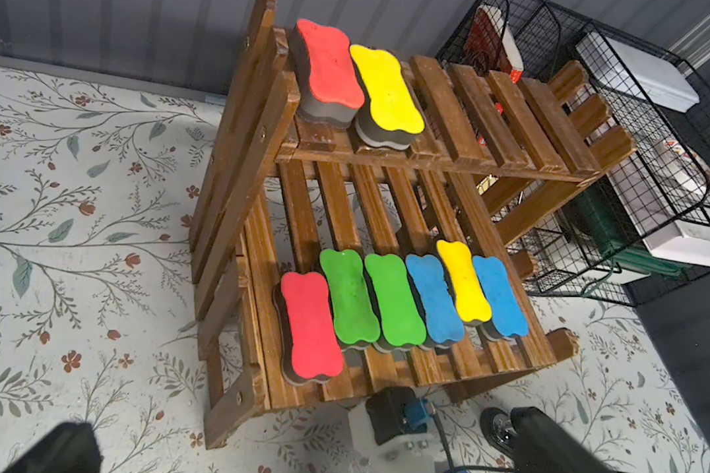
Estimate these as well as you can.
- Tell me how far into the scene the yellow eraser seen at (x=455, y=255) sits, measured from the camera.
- ~38.9 cm
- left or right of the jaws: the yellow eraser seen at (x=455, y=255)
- right
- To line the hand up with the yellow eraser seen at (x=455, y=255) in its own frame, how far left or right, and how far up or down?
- 13.7 cm to the right, 13.4 cm down
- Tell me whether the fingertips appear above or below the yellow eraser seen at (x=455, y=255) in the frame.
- below
